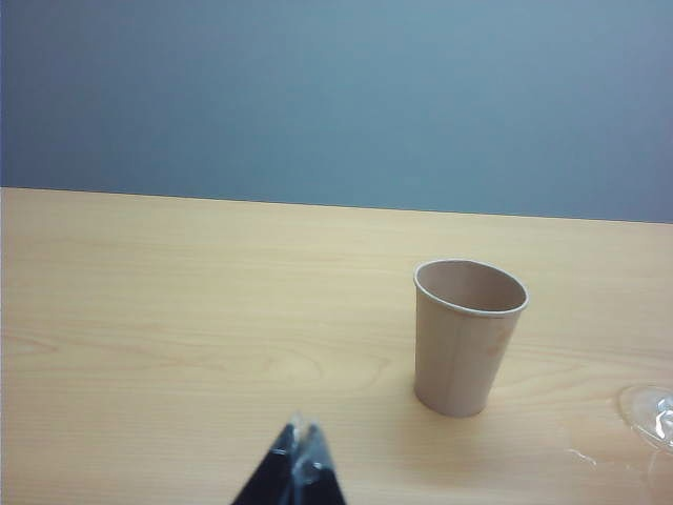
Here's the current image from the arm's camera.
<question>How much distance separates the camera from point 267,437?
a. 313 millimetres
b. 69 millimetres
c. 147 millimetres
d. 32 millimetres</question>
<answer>a</answer>
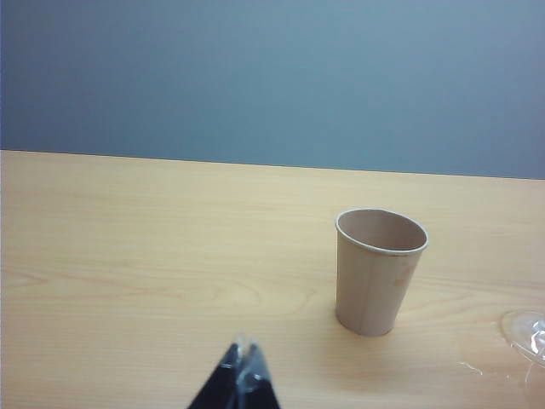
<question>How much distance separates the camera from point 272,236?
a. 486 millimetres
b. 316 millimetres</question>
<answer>a</answer>
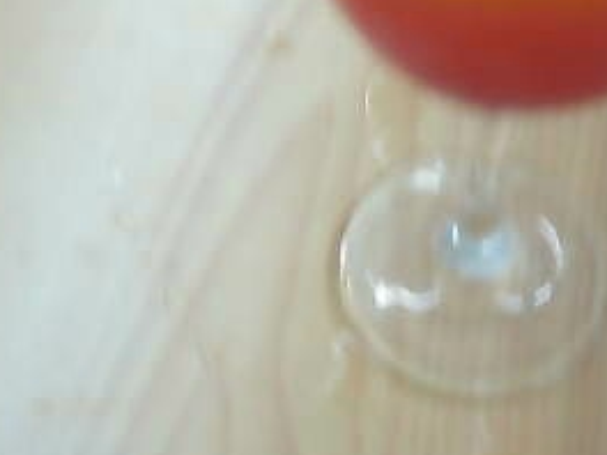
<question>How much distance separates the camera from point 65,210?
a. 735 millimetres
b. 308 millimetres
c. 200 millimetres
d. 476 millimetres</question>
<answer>b</answer>
